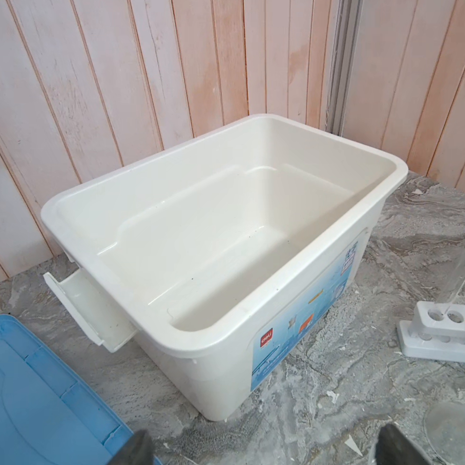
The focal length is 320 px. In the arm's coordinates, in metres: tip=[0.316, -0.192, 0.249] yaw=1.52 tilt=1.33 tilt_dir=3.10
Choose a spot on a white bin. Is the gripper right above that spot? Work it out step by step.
White bin: pixel (214, 241)
Where the gripper would land: below the picture
Offset right in the picture ≈ -0.075 m
Offset up in the picture ≈ 0.349 m
Picture right, in the arm's axes = (cos(yaw), sin(yaw)) = (cos(1.52), sin(1.52)) = (0.051, 0.999)
Picture up, in the arm's axes = (-sin(yaw), cos(yaw)) = (-0.999, 0.051)
Move = offset right × picture right + offset up × picture up = -0.075 × (0.051, 0.999) + 0.349 × (-0.999, 0.051) = (-0.352, -0.057) m
Target = tip + move = (0.316, -0.192) + (-0.352, -0.057) = (-0.036, -0.249) m
Length of the move = √((-0.352)² + (-0.057)²) = 0.357 m
Lined up (within 0.02 m)? 0.357 ≥ 0.02, so no
